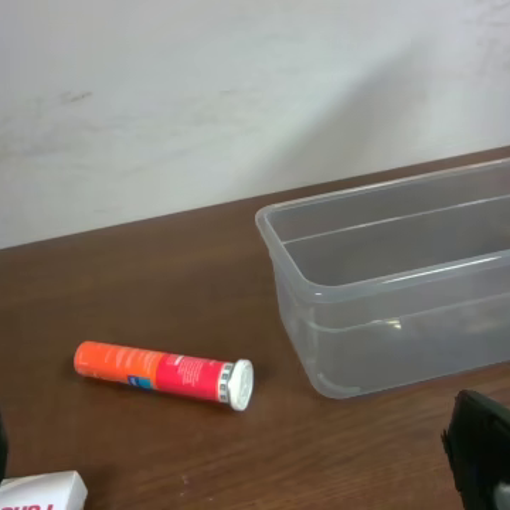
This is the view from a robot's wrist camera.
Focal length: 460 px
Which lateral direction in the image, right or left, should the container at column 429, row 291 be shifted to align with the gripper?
left
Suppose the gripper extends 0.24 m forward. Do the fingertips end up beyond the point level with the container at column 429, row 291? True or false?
True.
